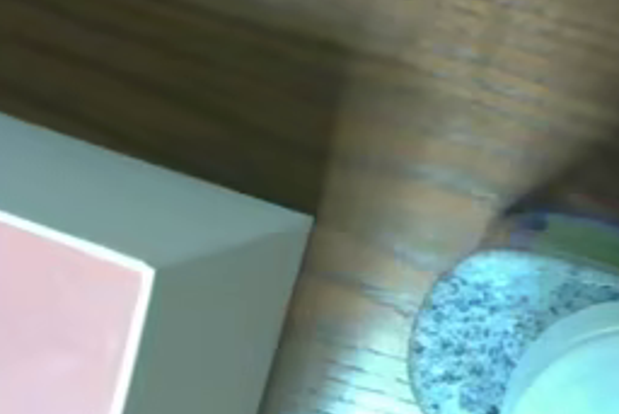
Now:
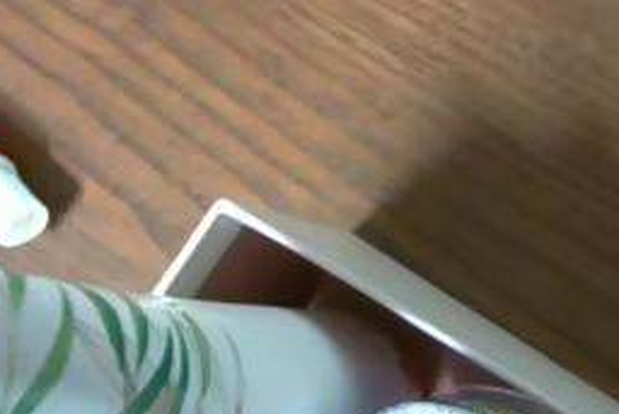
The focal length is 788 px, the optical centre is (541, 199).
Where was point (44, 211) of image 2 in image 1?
out of view
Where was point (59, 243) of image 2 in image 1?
out of view
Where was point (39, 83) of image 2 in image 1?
out of view
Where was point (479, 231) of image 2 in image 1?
out of view
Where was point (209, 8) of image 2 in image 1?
out of view
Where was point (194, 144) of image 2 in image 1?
out of view
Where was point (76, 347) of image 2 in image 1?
out of view
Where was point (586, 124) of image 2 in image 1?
out of view
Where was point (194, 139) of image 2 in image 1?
out of view
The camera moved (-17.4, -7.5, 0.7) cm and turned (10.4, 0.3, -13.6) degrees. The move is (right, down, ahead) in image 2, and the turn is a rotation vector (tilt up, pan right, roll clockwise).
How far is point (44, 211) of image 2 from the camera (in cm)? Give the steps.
Same point in image 1: out of view, so can't triangulate
Estimated depth ≈ 24.2 cm
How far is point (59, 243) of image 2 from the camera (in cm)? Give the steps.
Same point in image 1: out of view, so can't triangulate
Estimated depth ≈ 25.1 cm
